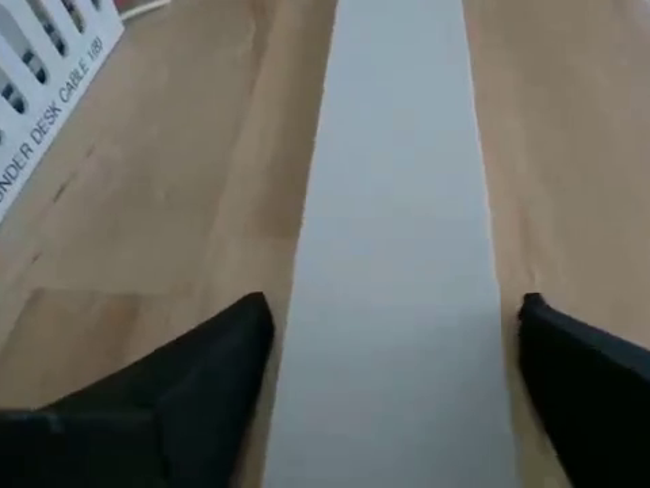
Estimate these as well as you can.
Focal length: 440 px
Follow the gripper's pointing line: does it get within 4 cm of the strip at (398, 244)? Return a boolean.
true
